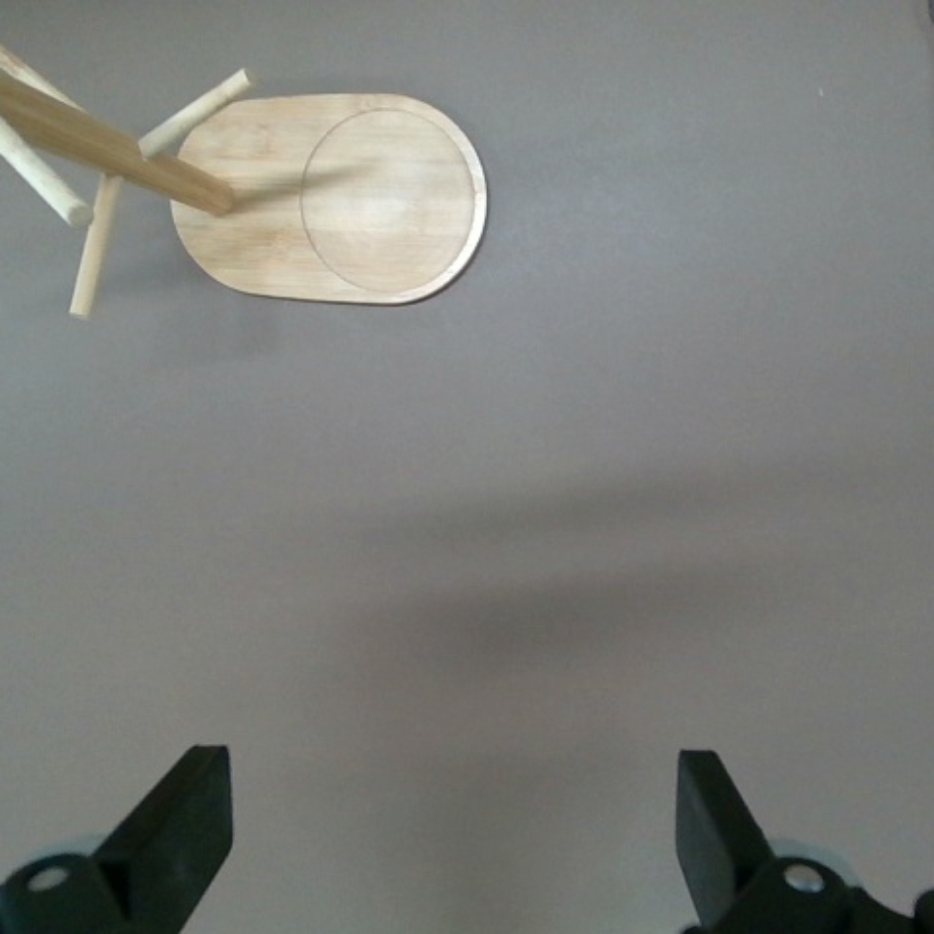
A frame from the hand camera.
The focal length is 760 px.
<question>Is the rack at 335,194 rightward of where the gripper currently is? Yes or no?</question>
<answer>No.</answer>
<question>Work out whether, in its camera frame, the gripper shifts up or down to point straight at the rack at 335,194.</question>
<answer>up</answer>
